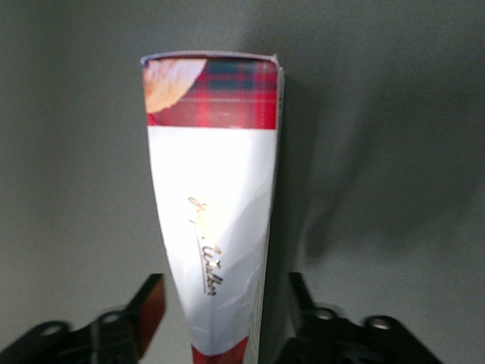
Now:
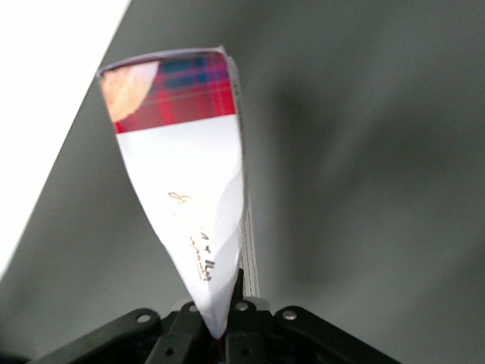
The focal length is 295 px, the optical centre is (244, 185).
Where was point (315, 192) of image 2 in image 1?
[312, 81]
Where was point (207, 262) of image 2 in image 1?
moved
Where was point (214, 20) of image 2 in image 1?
out of view
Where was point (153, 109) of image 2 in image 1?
moved
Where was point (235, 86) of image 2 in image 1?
moved
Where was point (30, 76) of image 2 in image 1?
out of view
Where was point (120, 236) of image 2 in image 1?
[58, 291]
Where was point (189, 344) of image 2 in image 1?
on the gripper
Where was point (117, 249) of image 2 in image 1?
[63, 311]
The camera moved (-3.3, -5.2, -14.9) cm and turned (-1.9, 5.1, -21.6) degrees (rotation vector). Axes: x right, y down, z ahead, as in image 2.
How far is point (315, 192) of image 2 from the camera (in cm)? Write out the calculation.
Same point in image 1: (312, 81)
Lens distortion: small
With the camera's turn undone = (312, 81) rotated by (1.9, -5.1, 21.6) degrees = (321, 100)
Shift in y = 100 - 192 = -92 px
Pixels from centre = 100 - 185 = -85 px
Depth = (focal length · move down - pixels from centre · move ahead) / shift = (295 · (-5.2) - (-85) · (-14.9)) / (-92) = (-1534 - 1266.5) / (-92) = -2800.5 / (-92) = 30.4 cm
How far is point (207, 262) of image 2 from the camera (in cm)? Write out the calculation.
Same point in image 1: it moved, so can't triangulate
Depth ≈ 10.8 cm
